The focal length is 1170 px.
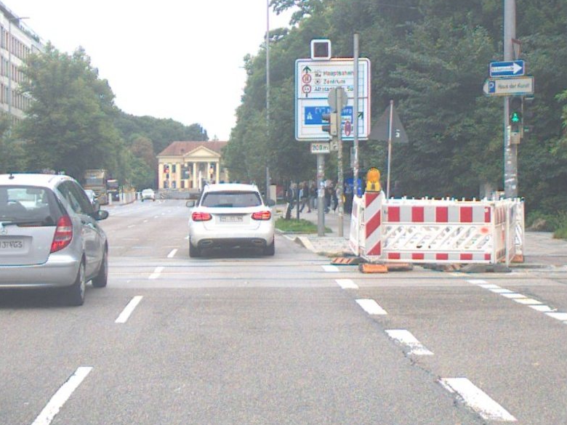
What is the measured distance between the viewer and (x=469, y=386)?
29.2 ft

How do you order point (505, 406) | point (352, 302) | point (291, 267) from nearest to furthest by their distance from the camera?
1. point (505, 406)
2. point (352, 302)
3. point (291, 267)

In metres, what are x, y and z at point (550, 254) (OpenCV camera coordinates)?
(5.34, 0.80, 23.72)

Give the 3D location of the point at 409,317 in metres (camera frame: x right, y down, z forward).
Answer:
(1.40, 1.12, 13.18)

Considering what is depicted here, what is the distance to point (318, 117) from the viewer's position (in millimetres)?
36655

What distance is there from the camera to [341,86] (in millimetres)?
36592

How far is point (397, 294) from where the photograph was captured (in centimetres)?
1589

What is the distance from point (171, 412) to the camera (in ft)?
25.6

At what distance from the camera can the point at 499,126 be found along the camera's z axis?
129 feet

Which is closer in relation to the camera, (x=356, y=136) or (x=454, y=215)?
(x=454, y=215)

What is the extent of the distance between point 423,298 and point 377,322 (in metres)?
2.49

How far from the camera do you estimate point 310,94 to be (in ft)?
120

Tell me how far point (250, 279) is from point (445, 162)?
24.9 m

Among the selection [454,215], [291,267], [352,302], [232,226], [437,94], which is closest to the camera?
[352,302]

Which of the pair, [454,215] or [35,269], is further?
[454,215]

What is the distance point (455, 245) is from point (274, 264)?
4110 mm

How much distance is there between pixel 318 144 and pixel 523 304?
888 inches

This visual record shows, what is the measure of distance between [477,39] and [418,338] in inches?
1214

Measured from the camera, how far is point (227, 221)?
23.2 meters

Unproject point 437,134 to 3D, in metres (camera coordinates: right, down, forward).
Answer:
(5.45, -2.63, 41.73)

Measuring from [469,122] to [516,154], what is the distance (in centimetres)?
187

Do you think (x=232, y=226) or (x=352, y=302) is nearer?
(x=352, y=302)

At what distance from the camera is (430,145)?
135 ft
